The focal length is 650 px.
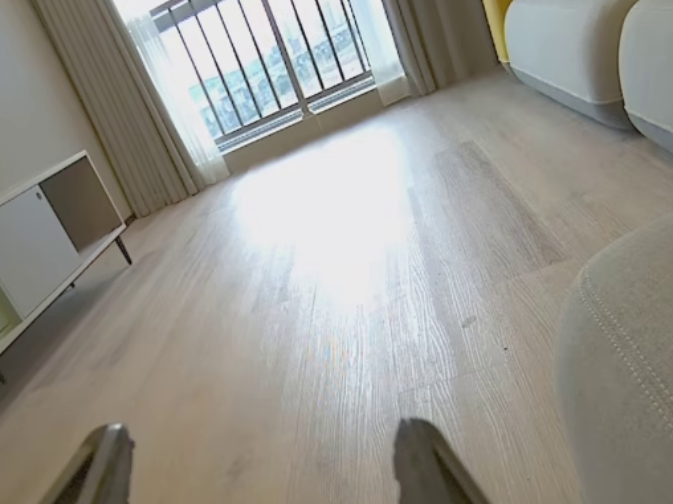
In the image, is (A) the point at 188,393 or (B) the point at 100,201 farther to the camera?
(B) the point at 100,201

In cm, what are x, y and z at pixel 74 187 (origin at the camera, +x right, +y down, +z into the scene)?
(-96.7, -24.2, 236.3)

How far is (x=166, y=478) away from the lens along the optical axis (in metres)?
1.089

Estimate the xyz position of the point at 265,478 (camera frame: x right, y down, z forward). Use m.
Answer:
(-0.110, 0.355, 0.986)

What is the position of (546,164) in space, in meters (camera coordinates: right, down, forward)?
(0.530, -0.216, 1.790)

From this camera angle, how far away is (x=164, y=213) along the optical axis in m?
3.340

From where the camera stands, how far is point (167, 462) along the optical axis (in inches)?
44.75

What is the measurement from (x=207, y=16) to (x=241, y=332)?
8.180 feet

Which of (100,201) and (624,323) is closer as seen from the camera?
(624,323)

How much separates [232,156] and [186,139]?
28.4 centimetres

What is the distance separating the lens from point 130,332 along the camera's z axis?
6.184 ft

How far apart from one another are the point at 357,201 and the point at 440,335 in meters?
1.046

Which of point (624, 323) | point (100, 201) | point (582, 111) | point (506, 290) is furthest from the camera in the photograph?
point (100, 201)

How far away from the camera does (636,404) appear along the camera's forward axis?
0.384 m

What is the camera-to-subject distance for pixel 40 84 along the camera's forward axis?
121.62 inches

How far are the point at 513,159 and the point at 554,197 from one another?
1.296 ft

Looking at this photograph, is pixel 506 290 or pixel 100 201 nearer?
pixel 506 290

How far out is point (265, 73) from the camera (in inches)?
144.22

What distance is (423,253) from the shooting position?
1.568 meters

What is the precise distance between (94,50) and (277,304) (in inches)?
90.72

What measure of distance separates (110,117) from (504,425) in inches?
119.63

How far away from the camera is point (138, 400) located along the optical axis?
1.428 meters

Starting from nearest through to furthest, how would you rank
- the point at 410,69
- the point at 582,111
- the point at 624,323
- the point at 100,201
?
the point at 624,323 < the point at 582,111 < the point at 100,201 < the point at 410,69
